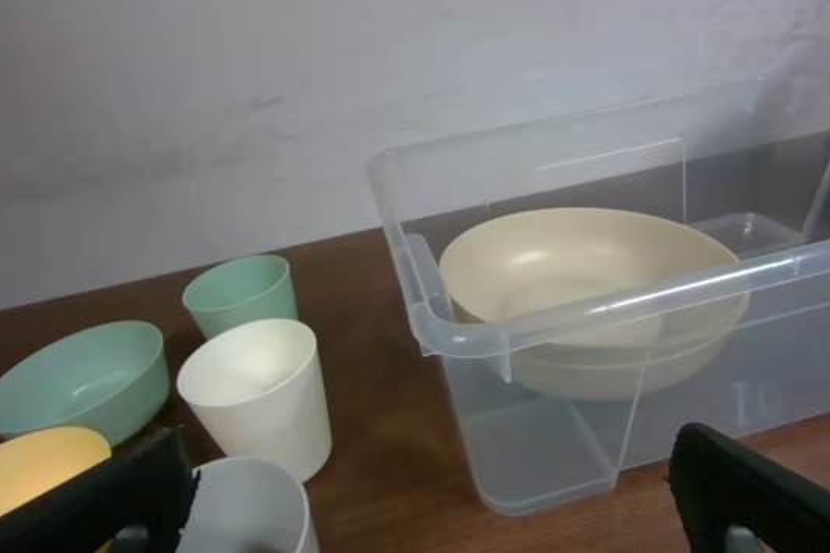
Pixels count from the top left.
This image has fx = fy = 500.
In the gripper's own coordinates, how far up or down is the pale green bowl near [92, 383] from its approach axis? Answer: down 19.2 cm
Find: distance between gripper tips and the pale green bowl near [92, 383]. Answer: 43.3 cm
